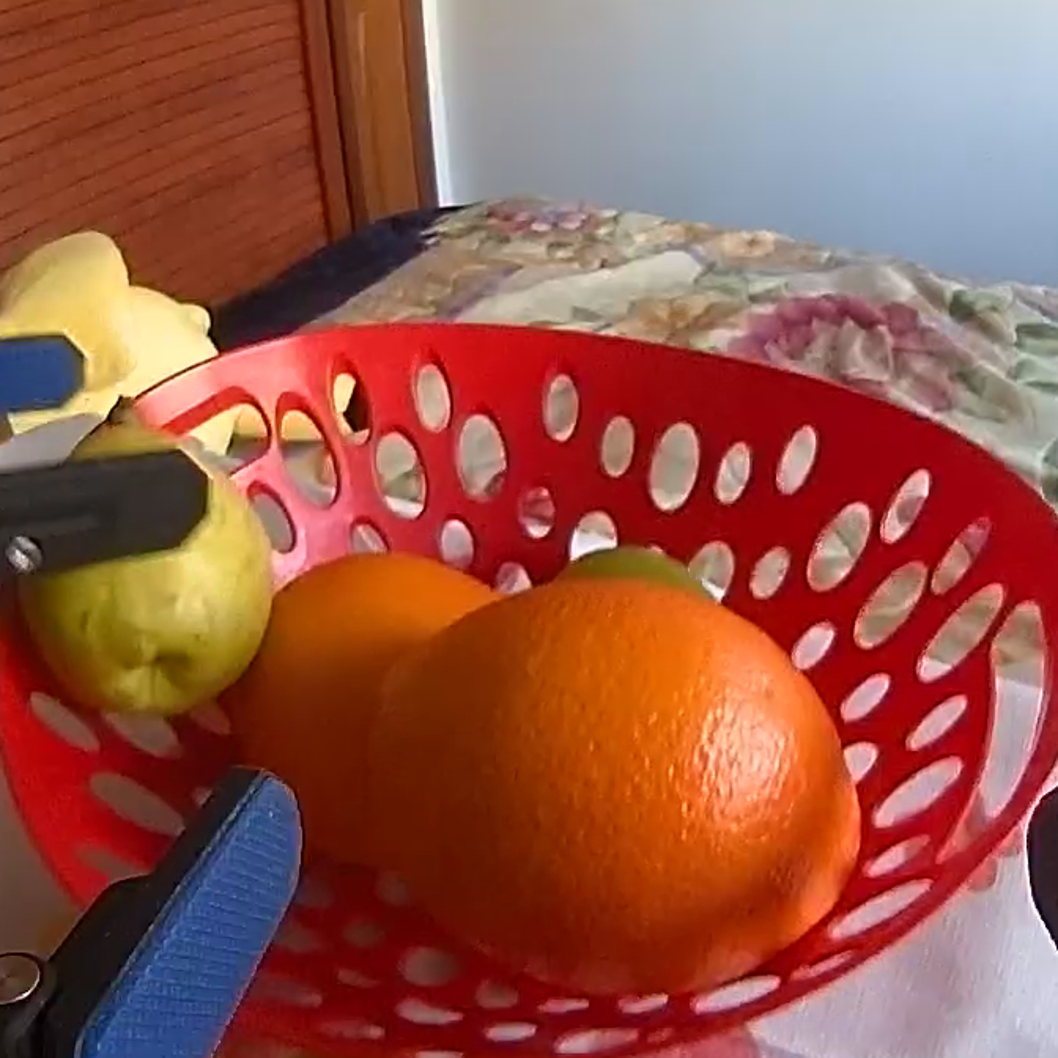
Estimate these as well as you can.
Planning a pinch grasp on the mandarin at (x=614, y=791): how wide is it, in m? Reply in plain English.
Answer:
The real-world width of the mandarin at (x=614, y=791) is close to 0.085 m.
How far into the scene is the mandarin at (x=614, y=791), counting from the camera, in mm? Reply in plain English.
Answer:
From the lens, the mandarin at (x=614, y=791) is about 145 mm away.
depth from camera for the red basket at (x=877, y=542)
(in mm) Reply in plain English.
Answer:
The estimated depth of the red basket at (x=877, y=542) from the camera is 259 mm.
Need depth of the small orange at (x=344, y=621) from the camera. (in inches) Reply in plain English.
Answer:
Along the camera's viewing axis, the small orange at (x=344, y=621) is 8.1 in out.
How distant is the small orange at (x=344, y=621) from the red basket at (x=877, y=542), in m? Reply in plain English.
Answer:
The vector from the red basket at (x=877, y=542) to the small orange at (x=344, y=621) has a length of 0.140 m.
